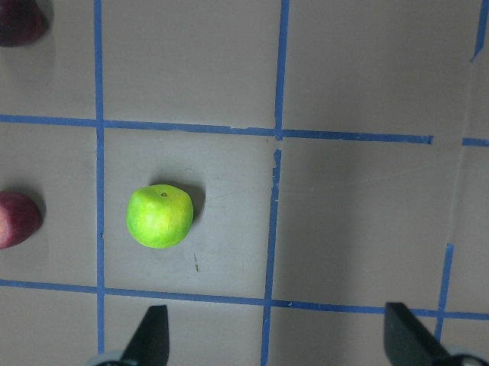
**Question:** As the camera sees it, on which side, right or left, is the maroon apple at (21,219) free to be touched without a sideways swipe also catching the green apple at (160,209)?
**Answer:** Left.

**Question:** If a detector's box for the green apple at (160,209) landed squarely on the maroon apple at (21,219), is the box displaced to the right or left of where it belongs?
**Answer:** Left.

